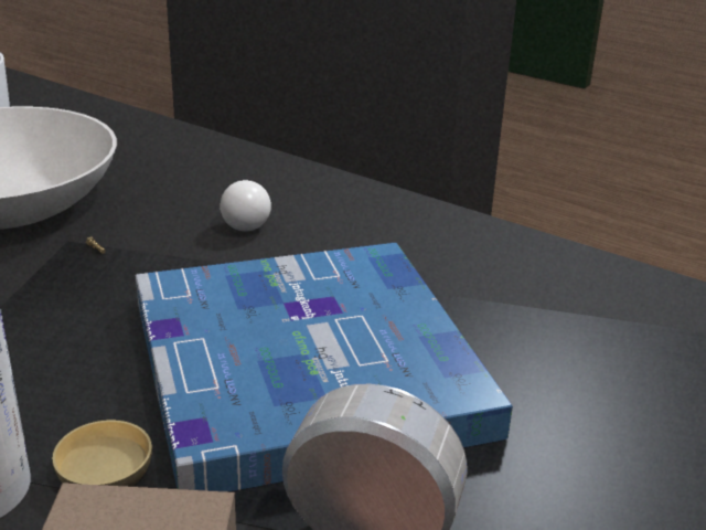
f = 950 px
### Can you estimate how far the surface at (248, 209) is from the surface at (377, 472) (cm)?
34.2

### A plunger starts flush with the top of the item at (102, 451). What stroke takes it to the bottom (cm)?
0.9

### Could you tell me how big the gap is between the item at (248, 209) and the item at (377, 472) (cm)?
28.7

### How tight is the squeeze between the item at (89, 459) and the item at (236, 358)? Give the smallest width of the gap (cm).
1.0

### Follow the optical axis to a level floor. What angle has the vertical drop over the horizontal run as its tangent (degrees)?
30

